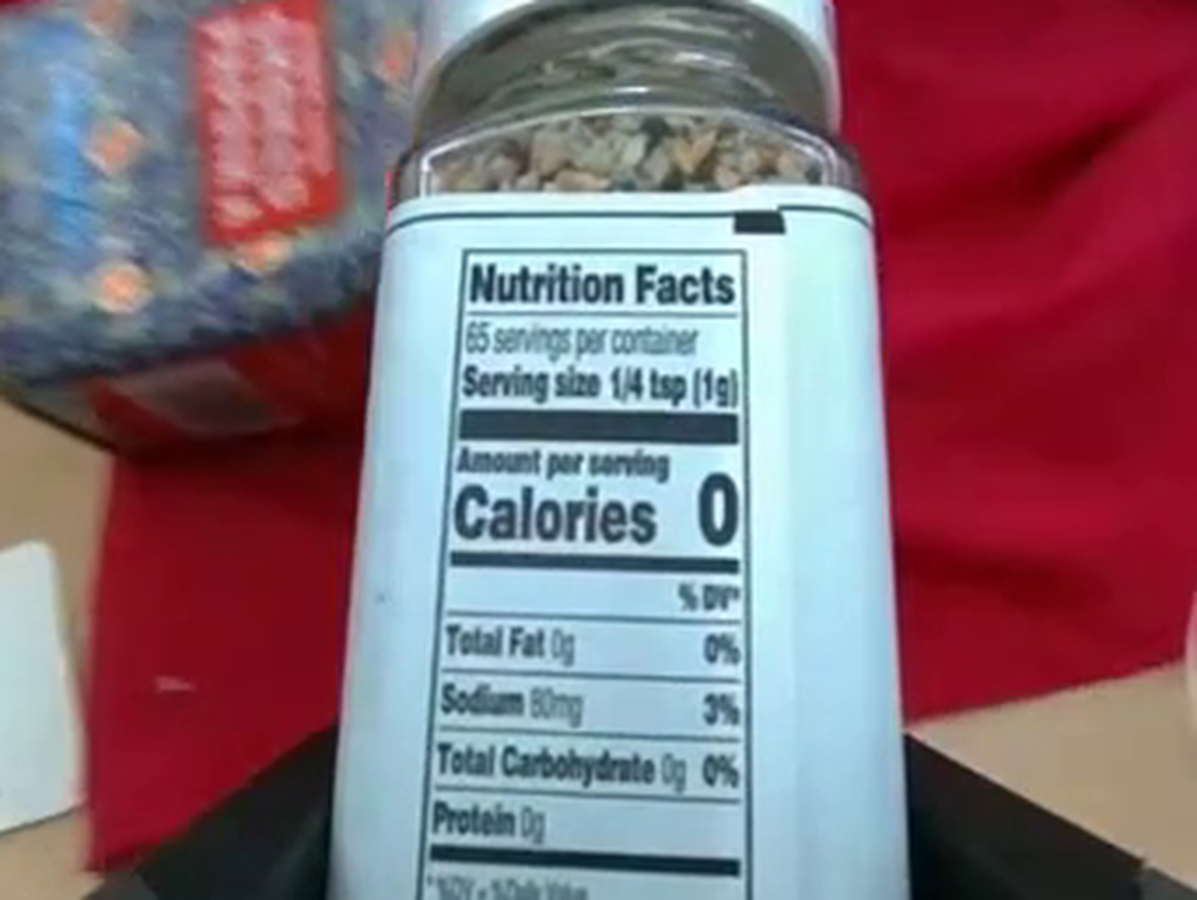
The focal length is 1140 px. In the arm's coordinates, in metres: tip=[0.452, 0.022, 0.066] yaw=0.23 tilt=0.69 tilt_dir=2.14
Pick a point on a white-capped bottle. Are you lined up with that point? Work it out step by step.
White-capped bottle: pixel (610, 579)
Going straight down, the gripper lands at: (604, 771)
Offset right in the image ≈ 0.006 m
Offset up in the image ≈ 0.011 m
Image right, in the arm's axes = (cos(yaw), sin(yaw)) = (cos(0.23), sin(0.23)) = (0.974, 0.228)
Image up, in the arm's axes = (-sin(yaw), cos(yaw)) = (-0.228, 0.974)
Move = offset right × image right + offset up × image up = 0.006 × (0.974, 0.228) + 0.011 × (-0.228, 0.974) = (0.003, 0.012) m
Goal = tip + move = (0.452, 0.022) + (0.003, 0.012) = (0.455, 0.034) m
Length of the move = √(0.003² + 0.012²) = 0.012 m
Lined up (within 0.02 m)? 0.012 < 0.02, so yes
